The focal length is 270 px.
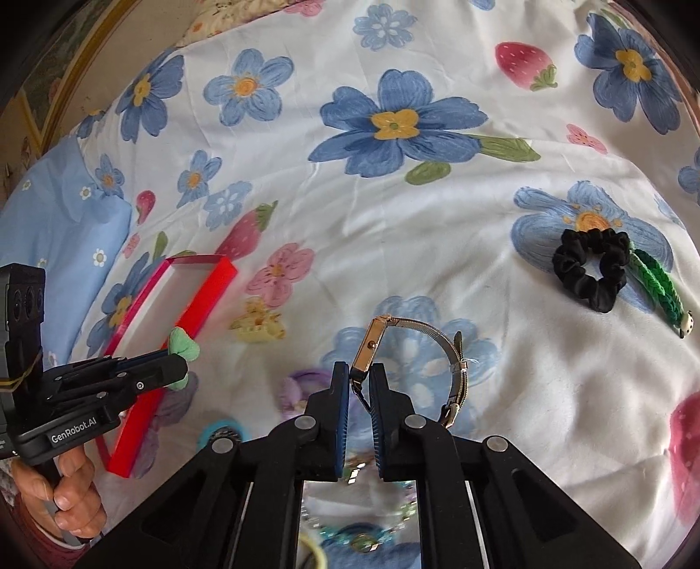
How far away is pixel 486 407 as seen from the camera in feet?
0.419

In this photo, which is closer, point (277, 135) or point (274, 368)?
point (274, 368)

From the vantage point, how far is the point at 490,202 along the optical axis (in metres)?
0.219

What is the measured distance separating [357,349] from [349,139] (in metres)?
0.356

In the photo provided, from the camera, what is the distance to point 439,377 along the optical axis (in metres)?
0.149

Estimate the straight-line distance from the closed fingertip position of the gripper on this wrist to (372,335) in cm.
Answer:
2.0

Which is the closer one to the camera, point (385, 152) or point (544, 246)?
point (544, 246)

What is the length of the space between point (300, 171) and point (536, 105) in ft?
1.359

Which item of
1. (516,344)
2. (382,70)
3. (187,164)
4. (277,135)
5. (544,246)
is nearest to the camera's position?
(516,344)

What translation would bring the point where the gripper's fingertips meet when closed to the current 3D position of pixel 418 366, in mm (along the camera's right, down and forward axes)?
(37, 4, 29)

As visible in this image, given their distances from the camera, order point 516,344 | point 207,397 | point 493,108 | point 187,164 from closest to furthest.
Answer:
point 516,344
point 207,397
point 493,108
point 187,164

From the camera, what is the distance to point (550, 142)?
25.0 cm

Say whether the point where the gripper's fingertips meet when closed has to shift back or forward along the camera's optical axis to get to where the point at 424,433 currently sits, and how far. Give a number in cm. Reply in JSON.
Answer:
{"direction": "back", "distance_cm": 6.2}

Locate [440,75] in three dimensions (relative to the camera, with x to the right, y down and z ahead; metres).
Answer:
(0.145, -0.382, 0.321)

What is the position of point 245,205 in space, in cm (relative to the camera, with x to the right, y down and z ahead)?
(-17.9, -15.4, 39.5)

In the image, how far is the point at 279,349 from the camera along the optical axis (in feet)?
0.657

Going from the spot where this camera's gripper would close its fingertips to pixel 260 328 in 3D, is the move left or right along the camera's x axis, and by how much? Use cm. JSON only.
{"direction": "left", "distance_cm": 7.3}

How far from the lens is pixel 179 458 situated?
0.158 metres

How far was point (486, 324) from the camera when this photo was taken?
0.156m

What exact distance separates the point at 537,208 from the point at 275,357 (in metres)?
0.259

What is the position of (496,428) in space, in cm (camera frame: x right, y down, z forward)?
(7.6, 6.9, 11.8)

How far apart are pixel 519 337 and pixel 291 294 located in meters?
0.184

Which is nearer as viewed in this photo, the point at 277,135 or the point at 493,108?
the point at 493,108

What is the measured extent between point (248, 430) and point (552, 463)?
0.629ft

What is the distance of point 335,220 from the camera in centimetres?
26.8

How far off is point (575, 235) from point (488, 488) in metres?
0.181

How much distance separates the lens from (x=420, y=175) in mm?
275
